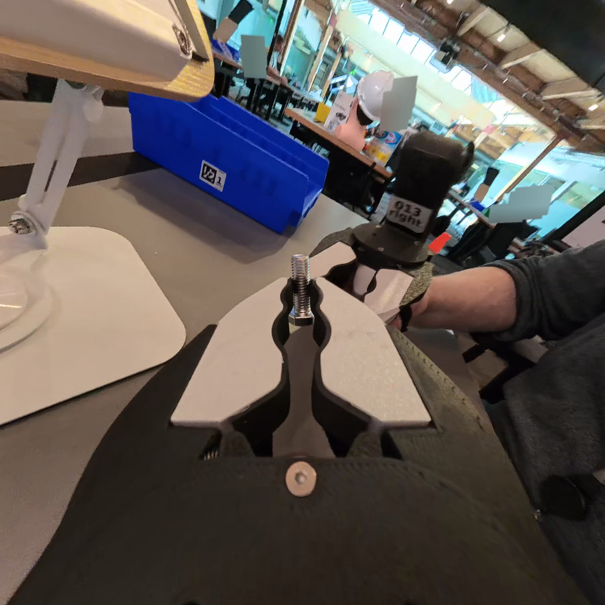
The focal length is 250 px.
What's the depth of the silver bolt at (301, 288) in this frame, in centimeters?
13.5 cm.
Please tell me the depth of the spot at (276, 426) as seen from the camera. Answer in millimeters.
76 mm.
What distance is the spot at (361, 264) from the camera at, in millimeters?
240 mm.
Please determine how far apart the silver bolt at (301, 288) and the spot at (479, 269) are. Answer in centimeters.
34.9 cm.
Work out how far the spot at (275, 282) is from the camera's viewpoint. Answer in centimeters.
11.9 cm.
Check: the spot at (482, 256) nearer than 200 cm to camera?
No.
